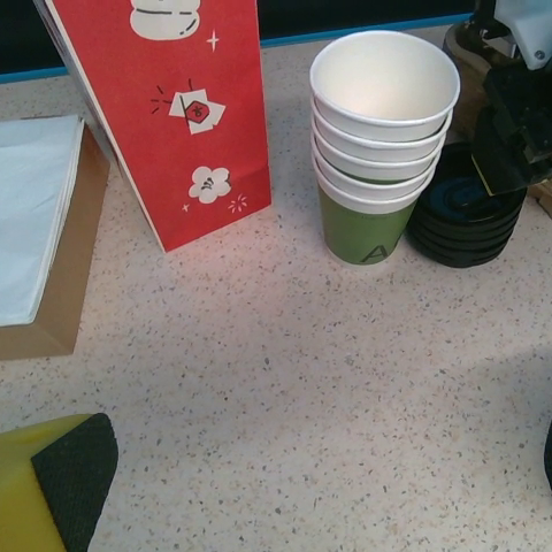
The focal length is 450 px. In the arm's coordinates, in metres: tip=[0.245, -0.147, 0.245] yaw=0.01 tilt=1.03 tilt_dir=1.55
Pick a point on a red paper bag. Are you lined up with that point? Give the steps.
Red paper bag: pixel (163, 104)
Where the gripper would land if lowered straight down: (312, 518)
Error right in the picture: about -0.105 m
Error up in the picture: about 0.225 m
Picture right, in the arm's axes = (cos(yaw), sin(yaw)) = (cos(0.01), sin(0.01)) = (1.000, 0.010)
Picture up, in the arm's axes = (-sin(yaw), cos(yaw)) = (-0.010, 1.000)
Move = error right * picture right + error up * picture up = -0.105 * (1.000, 0.010) + 0.225 * (-0.010, 1.000) = (-0.107, 0.224) m
Target = tip + move = (0.245, -0.147) + (-0.107, 0.224) = (0.138, 0.077) m
Length of the move = sqrt((-0.107)^2 + 0.224^2) = 0.248 m
Lined up (within 0.02 m)? 0.248 >= 0.02, so no
